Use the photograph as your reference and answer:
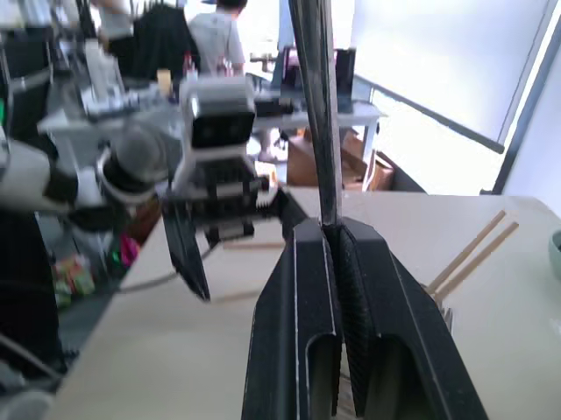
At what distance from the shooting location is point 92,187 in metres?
0.378

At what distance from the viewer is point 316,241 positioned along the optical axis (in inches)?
3.05

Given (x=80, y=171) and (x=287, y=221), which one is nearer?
(x=287, y=221)

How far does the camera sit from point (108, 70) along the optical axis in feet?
4.172

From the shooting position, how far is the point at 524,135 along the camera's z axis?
112.3cm

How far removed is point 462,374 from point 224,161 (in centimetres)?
20.8

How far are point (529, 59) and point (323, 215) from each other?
49.57 inches

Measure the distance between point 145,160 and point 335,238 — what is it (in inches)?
11.14

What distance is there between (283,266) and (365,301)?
1.9 cm

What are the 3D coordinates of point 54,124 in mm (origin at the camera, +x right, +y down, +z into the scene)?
(-756, -291, 1171)

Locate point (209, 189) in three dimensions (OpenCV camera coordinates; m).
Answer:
(-0.045, -0.013, 0.231)

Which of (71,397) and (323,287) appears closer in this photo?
(323,287)

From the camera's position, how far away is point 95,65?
1.250m

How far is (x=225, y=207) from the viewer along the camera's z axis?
0.249 metres

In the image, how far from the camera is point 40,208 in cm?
36.1

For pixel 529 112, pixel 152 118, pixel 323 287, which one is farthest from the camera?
pixel 529 112

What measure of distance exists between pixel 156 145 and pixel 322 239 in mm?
269

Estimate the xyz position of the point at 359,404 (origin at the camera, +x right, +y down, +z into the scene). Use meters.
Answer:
(0.017, 0.039, 0.068)

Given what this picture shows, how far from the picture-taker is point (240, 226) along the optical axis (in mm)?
259

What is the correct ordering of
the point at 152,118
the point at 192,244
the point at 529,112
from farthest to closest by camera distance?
1. the point at 529,112
2. the point at 152,118
3. the point at 192,244

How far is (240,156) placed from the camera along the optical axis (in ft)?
0.826

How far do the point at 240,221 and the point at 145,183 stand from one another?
15.8cm
